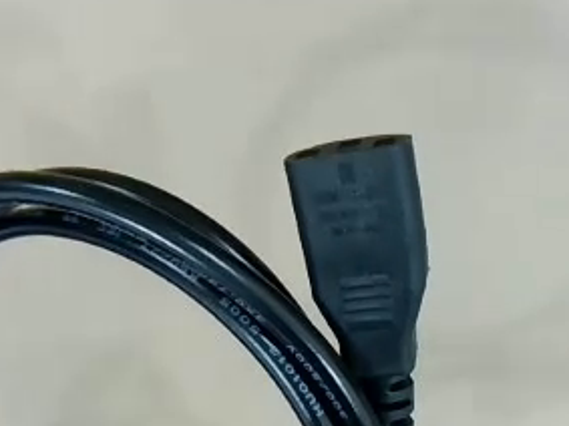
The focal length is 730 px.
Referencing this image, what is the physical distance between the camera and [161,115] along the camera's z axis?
0.998ft

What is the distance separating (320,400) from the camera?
129 millimetres

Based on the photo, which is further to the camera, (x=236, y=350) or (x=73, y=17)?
(x=236, y=350)

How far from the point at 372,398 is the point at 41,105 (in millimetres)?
229

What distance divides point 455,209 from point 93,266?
16.1 centimetres

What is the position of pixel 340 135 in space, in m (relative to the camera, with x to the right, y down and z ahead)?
(0.023, -0.032, 0.301)

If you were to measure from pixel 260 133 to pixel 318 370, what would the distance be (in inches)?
7.33

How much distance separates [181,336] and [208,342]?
12mm

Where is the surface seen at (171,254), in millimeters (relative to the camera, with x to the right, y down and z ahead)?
(-20, 7, 129)

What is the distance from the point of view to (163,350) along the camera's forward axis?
12.81 inches

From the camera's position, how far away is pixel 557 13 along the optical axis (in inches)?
11.22

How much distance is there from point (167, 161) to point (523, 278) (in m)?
0.163

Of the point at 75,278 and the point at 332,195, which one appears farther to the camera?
the point at 75,278

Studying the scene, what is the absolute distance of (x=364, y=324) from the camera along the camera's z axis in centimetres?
12.7

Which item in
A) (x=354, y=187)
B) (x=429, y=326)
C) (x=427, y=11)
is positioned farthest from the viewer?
(x=429, y=326)

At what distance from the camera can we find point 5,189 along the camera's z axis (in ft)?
0.430

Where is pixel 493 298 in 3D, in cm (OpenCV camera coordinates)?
(9.2, 3.7, 31.1)

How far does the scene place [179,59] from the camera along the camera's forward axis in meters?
0.299

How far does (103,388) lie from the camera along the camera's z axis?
33.1 centimetres

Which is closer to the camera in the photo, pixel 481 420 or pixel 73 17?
pixel 73 17

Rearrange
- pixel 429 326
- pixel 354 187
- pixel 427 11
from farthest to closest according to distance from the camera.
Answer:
1. pixel 429 326
2. pixel 427 11
3. pixel 354 187

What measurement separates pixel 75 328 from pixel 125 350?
26 millimetres

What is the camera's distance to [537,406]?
12.59 inches
